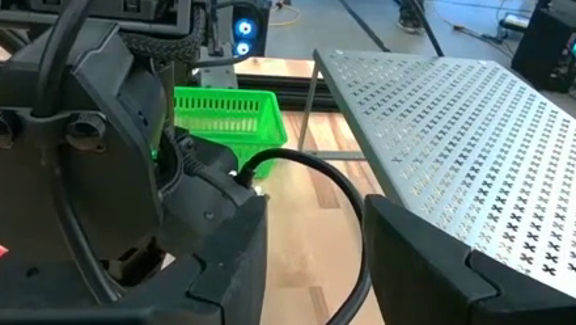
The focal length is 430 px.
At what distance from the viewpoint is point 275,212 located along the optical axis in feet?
1.42

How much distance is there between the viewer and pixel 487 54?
3403mm

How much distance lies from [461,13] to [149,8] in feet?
14.82

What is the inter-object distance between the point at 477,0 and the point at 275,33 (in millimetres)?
2546

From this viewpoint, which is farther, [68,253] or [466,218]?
[466,218]

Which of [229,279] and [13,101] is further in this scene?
[13,101]

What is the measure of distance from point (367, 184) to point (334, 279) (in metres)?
0.15

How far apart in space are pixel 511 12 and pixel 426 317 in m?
4.60

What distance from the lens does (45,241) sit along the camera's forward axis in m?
0.14

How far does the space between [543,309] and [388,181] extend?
0.761 ft

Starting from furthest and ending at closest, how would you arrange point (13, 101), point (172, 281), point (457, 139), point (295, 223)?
point (295, 223) > point (457, 139) > point (13, 101) > point (172, 281)

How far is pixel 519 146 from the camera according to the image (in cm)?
33.4

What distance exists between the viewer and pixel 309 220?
431 mm

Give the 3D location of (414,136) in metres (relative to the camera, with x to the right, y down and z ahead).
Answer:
(0.094, -0.019, 0.321)

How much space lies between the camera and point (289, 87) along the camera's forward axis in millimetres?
632

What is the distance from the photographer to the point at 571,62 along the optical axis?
116.50 inches

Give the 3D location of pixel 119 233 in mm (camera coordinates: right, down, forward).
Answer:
(-59, 25, 150)

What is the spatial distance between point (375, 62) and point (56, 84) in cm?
35.6

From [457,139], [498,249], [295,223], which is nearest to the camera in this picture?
[498,249]

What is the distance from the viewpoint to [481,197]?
27.0 centimetres

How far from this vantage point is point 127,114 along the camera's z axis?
0.460 ft

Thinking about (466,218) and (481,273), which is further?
(466,218)

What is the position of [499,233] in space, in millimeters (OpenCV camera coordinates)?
(120, 40, 243)
